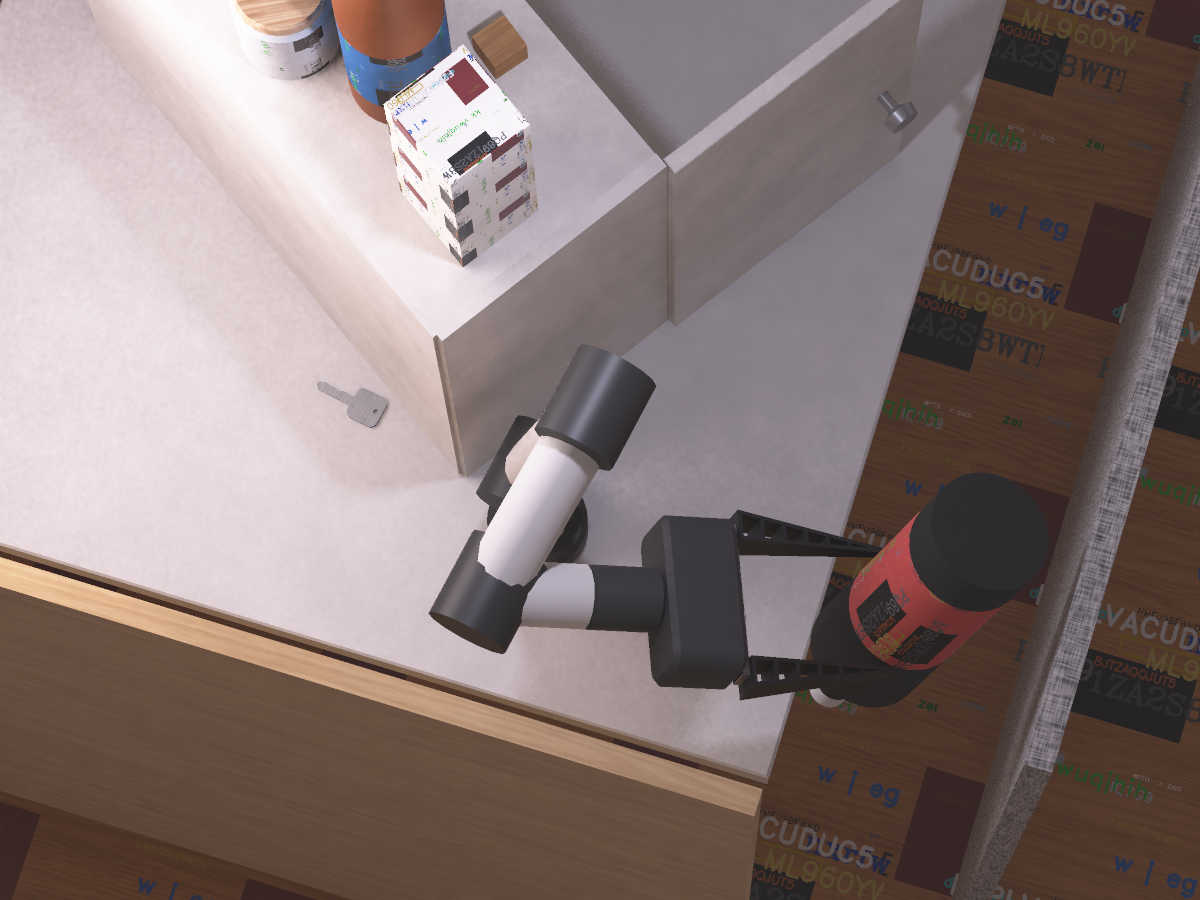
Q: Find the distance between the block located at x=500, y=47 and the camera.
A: Estimated at 10.8 feet.
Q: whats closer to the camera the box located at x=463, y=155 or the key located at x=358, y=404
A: The box, I think.
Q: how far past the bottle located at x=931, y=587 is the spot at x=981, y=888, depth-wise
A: by 1.8 feet
